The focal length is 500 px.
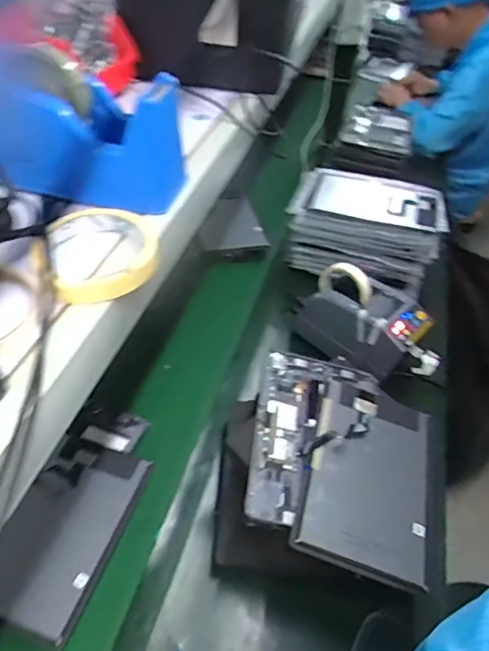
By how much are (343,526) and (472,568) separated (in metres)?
1.255

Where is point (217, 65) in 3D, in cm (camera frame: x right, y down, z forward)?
(-3.3, -31.6, 60.5)

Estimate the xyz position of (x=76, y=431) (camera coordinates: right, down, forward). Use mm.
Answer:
(-258, 163, 767)

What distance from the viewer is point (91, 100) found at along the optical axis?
1.372 feet

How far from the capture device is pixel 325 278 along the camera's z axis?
1.028 m

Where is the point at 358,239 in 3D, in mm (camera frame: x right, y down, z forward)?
(223, -169, 980)

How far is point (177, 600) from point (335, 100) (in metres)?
1.396

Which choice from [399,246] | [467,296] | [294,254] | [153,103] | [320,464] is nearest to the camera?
[153,103]

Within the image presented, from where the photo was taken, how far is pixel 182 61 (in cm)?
59.8

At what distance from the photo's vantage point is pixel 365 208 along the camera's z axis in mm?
1082

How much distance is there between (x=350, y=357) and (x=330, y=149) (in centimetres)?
67.8

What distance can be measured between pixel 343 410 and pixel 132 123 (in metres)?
0.457

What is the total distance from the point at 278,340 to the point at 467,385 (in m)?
0.705

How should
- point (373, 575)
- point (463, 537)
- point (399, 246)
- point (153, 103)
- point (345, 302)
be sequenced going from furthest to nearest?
point (463, 537)
point (399, 246)
point (345, 302)
point (373, 575)
point (153, 103)

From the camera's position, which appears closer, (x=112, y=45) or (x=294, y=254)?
(x=112, y=45)

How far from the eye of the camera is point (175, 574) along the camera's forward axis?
0.678m

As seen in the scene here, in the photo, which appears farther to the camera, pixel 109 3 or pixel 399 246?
pixel 399 246

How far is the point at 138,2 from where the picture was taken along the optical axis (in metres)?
0.564

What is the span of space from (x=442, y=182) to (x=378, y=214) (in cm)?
81.7

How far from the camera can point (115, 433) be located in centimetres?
76.4

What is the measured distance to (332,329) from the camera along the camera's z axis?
0.871 metres

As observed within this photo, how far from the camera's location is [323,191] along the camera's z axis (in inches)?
44.46

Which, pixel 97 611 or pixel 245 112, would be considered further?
pixel 97 611
